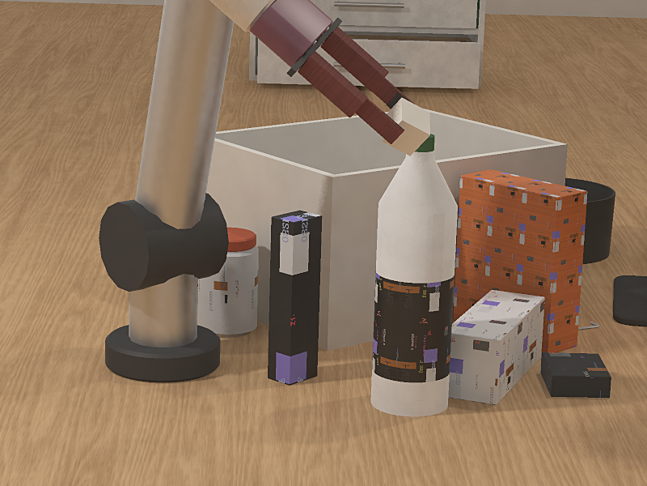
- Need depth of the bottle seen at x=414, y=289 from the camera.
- 1.99m.
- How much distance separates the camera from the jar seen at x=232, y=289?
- 2.27m.
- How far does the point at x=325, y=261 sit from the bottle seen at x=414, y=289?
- 0.26m.
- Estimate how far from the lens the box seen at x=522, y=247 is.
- 2.26m.
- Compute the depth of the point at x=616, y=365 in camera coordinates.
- 2.23m.
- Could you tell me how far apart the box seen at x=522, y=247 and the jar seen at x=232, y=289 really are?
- 0.36m.
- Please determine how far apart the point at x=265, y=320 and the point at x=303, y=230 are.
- 0.29m.
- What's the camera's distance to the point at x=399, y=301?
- 2.00m.
